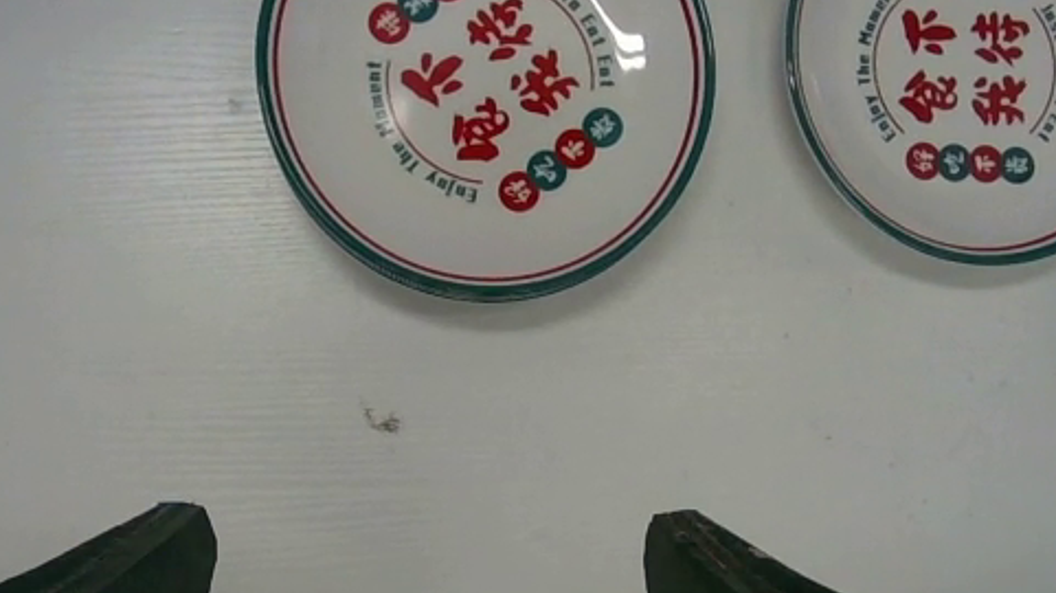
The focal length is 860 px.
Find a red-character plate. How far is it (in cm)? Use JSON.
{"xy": [488, 58], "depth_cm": 38.3}
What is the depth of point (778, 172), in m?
0.411
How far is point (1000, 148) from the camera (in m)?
0.419
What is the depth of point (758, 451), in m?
0.412
